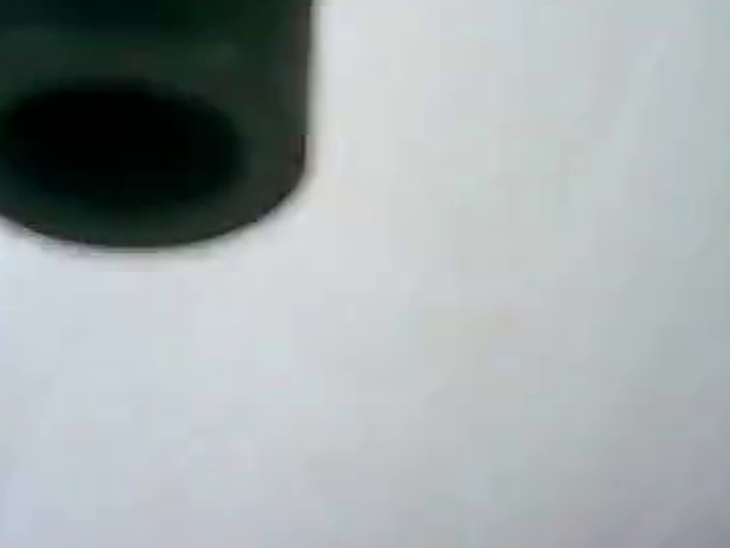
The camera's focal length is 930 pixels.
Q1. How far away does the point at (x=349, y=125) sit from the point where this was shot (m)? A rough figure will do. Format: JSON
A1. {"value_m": 0.25}

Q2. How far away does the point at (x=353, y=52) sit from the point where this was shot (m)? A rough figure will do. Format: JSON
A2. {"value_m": 0.25}

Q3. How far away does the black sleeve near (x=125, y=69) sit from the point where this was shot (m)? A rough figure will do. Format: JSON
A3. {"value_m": 0.05}

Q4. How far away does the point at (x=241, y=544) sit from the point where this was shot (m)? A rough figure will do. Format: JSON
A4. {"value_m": 0.28}

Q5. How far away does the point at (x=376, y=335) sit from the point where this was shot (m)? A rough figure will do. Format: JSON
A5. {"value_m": 0.27}

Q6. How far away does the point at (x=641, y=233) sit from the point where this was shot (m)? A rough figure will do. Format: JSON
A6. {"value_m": 0.27}

